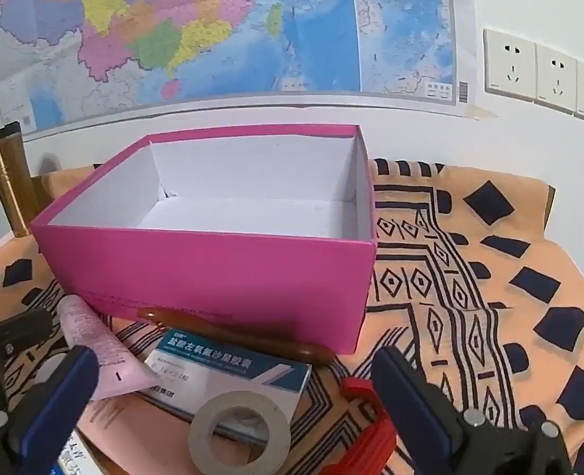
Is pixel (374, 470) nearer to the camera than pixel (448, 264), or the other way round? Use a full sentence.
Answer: Of pixel (448, 264) and pixel (374, 470), the lower depth value goes to pixel (374, 470).
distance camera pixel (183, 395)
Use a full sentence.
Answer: The camera is separated from pixel (183, 395) by 0.188 meters.
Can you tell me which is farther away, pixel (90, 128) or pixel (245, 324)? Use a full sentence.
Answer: Checking pixel (90, 128) against pixel (245, 324), the farther from the camera turns out to be pixel (90, 128).
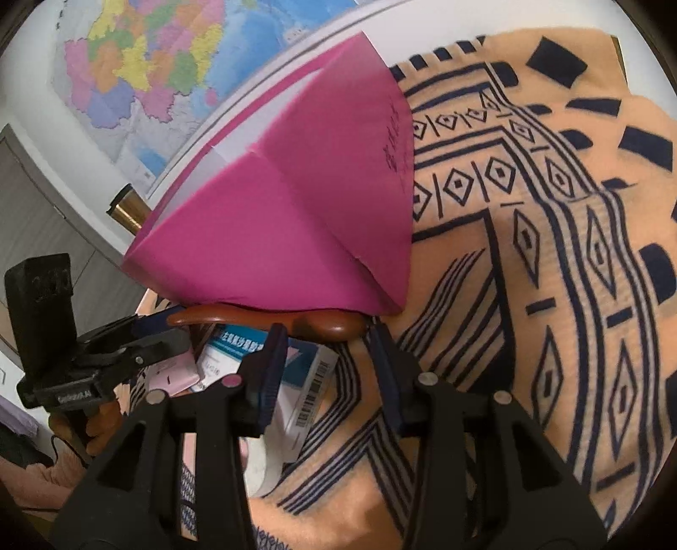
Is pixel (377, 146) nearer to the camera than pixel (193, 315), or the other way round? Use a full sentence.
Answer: Of pixel (193, 315) and pixel (377, 146), the lower depth value goes to pixel (377, 146).
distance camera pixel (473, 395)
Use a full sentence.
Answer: The camera is separated from pixel (473, 395) by 0.066 meters.
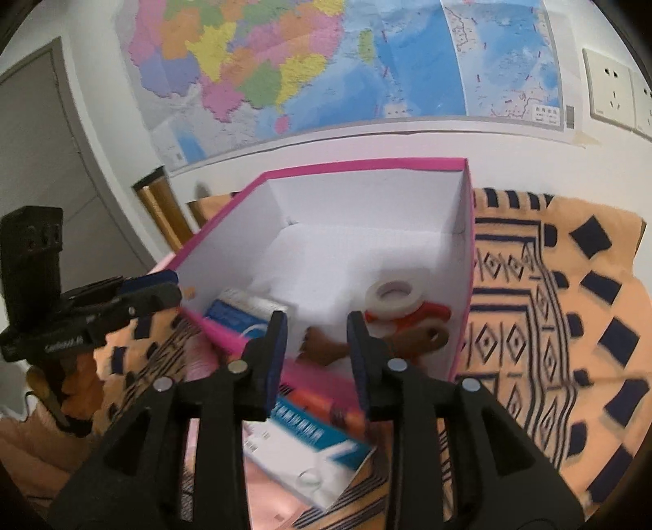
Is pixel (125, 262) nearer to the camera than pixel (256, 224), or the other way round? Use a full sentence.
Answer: Of pixel (256, 224) and pixel (125, 262), the lower depth value goes to pixel (256, 224).
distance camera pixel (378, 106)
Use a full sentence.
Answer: The camera is separated from pixel (378, 106) by 0.272 meters.
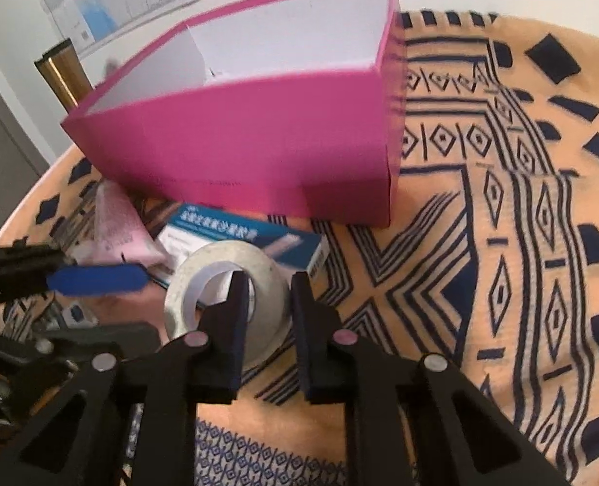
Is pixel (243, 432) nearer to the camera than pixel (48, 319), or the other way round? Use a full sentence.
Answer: Of pixel (48, 319) and pixel (243, 432), the lower depth value goes to pixel (243, 432).
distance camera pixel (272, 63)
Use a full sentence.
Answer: The camera is separated from pixel (272, 63) by 0.344 meters.
